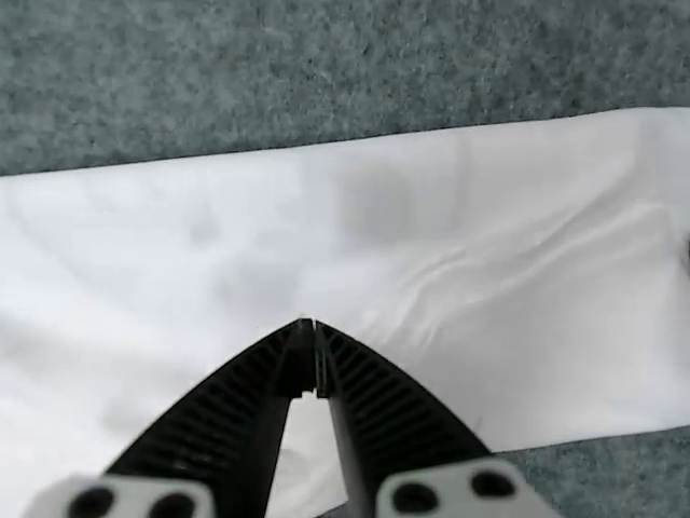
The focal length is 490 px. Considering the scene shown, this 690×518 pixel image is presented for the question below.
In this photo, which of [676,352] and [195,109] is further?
[676,352]

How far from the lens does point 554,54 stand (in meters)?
0.158

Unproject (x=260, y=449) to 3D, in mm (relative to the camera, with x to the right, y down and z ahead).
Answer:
(-14, 37, 93)

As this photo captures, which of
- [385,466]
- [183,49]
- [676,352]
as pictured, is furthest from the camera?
[676,352]

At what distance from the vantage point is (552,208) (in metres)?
0.171

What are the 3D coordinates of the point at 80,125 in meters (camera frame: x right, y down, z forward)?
(-0.077, -0.039, 0.152)

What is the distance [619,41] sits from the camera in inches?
6.26

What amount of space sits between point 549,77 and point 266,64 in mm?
91

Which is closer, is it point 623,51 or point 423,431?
point 423,431

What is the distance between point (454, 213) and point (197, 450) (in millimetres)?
116

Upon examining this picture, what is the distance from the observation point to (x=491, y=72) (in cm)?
15.7

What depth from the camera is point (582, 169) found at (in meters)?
0.170

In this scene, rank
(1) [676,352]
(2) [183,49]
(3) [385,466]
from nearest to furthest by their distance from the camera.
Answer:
1. (3) [385,466]
2. (2) [183,49]
3. (1) [676,352]

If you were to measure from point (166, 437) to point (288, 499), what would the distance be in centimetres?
12.2

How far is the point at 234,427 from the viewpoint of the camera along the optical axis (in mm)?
90

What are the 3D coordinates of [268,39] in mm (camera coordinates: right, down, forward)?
(-19, -64, 149)

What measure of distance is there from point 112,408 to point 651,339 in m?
0.202

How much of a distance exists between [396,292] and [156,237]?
83 mm

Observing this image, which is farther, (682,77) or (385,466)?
(682,77)

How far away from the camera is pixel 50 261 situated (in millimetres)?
161

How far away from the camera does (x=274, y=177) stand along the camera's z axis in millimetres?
158

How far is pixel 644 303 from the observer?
184mm

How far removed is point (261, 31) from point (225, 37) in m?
0.011
